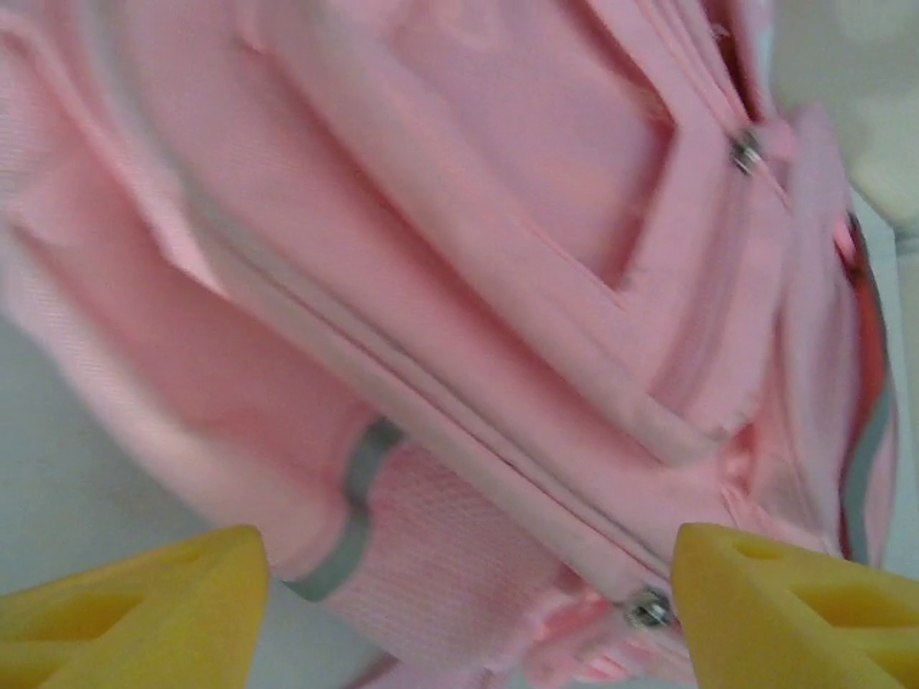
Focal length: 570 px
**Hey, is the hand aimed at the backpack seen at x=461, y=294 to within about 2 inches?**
Yes.

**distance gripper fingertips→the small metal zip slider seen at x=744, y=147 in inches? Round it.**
Approx. 7 inches.

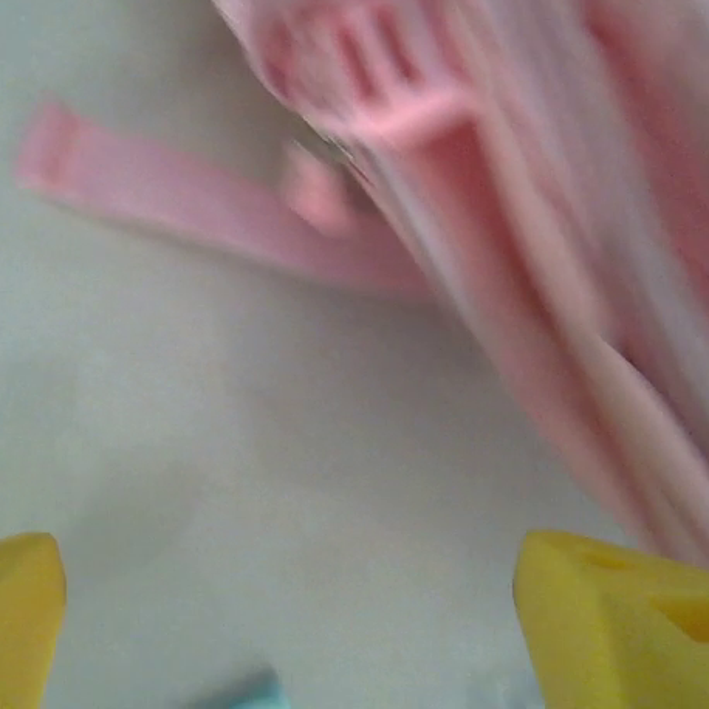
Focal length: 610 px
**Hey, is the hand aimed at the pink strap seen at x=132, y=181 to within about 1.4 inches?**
No.

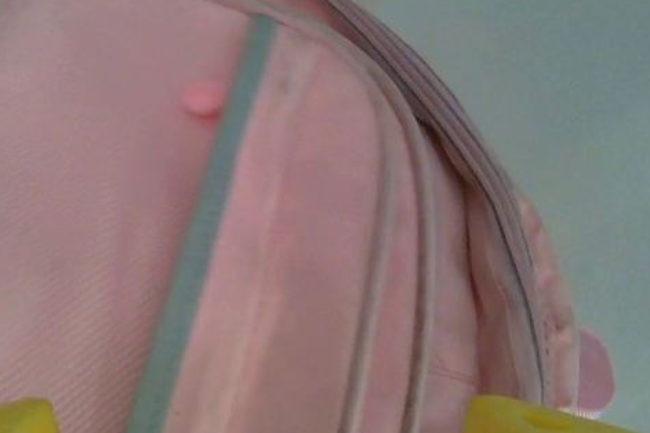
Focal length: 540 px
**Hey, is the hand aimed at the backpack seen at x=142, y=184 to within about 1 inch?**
No.

